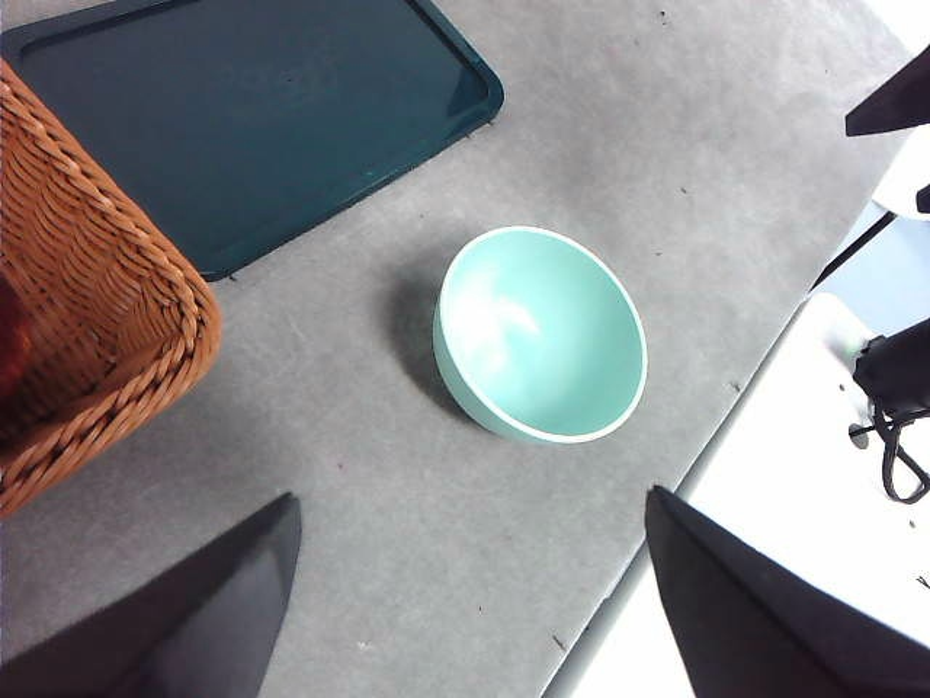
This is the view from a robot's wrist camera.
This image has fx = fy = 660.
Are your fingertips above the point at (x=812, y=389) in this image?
no
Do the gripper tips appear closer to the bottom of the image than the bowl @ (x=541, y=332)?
yes
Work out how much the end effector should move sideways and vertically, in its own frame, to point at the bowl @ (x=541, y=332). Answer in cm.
3.9 centimeters to the right; 6.0 centimeters down
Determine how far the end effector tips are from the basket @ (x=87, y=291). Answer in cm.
23.6 centimeters
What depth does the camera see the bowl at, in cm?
40.2 centimeters
